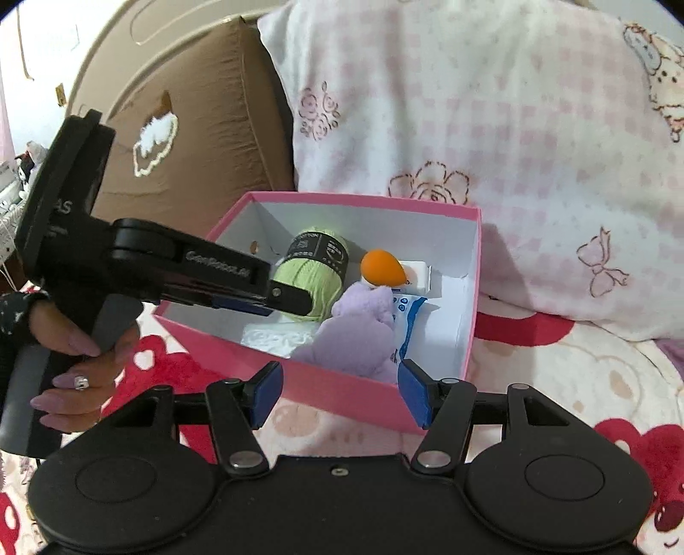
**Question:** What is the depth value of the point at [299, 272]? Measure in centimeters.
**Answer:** 33.3cm

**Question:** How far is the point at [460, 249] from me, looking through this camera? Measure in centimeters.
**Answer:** 34.3cm

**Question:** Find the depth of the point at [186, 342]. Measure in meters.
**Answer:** 0.295m

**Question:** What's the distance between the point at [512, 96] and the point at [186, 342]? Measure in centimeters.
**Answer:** 41.5cm

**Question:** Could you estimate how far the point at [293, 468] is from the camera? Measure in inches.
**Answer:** 2.2in

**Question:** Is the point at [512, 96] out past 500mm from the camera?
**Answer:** nope

